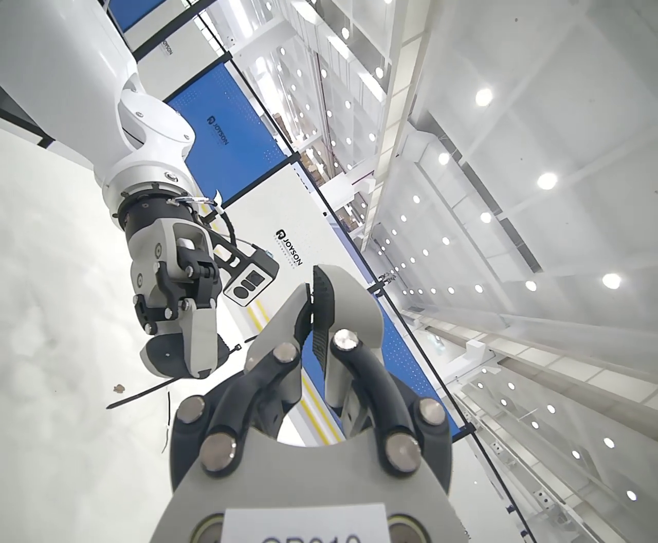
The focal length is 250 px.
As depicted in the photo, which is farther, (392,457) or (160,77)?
(160,77)

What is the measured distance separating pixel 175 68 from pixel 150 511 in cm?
261.9

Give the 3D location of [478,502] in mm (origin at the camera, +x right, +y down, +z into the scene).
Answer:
(1343, 1948, 2000)

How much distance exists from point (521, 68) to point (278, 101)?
5.681 meters

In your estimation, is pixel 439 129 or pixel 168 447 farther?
pixel 439 129

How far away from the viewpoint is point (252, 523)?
0.187ft

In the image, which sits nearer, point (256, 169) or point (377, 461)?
point (377, 461)

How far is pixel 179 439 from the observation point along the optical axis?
6.8 cm

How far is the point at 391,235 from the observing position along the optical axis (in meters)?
7.655

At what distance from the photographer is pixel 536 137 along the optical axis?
3.029 meters

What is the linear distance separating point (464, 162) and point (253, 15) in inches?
205.84

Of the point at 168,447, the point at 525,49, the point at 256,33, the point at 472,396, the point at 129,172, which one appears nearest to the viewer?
the point at 129,172

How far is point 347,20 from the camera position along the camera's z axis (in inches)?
179.08

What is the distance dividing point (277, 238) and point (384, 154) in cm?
442.1

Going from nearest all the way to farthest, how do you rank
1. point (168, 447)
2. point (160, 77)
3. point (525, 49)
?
point (168, 447), point (160, 77), point (525, 49)

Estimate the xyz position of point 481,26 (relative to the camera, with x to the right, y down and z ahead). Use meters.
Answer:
(2.078, -3.123, 2.910)

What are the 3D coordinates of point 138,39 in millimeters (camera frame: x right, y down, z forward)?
(-1409, -1800, 1805)

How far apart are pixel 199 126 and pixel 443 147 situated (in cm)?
421.3

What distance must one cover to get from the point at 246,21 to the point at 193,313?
6990 millimetres

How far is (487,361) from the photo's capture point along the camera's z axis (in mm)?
5226

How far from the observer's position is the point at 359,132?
5765 millimetres

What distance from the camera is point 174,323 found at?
0.187m

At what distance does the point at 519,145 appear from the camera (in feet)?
10.775
